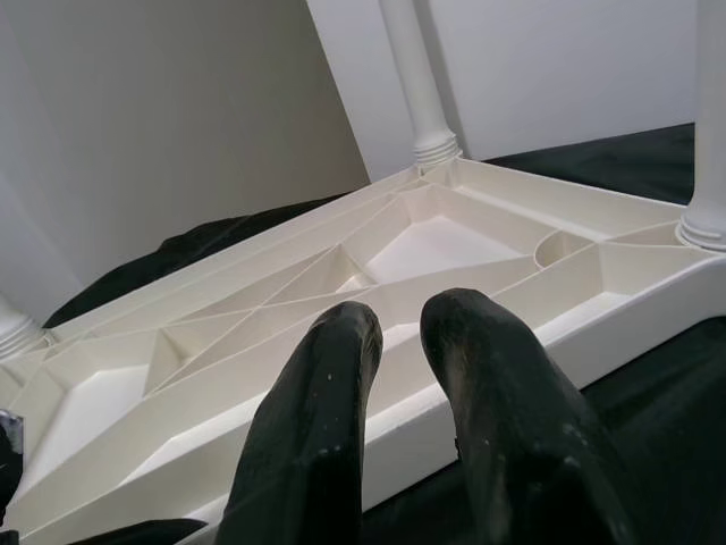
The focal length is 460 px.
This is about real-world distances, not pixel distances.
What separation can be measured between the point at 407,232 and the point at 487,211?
0.288 ft

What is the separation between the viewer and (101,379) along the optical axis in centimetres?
36.4

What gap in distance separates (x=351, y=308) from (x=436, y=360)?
0.021m

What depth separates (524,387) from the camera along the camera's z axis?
6.3 cm

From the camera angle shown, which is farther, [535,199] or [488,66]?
[488,66]

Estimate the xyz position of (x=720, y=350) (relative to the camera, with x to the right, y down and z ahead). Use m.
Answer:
(0.146, 0.034, 0.187)

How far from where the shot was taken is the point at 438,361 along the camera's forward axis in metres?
0.092

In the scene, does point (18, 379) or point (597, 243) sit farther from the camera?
point (18, 379)

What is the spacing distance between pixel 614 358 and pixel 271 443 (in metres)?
0.177

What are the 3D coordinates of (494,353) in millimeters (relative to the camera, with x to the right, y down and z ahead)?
(20, 13, 69)

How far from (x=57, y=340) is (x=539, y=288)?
400mm

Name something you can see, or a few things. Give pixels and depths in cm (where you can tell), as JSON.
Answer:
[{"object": "ribbed underside", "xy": [430, 244], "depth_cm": 38.0}, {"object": "white wall", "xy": [543, 68]}]

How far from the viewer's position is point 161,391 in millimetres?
236

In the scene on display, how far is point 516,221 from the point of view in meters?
0.320

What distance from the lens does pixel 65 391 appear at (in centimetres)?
36.8

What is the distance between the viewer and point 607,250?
0.730 feet

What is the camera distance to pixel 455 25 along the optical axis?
0.474 m

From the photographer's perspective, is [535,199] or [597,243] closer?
[597,243]
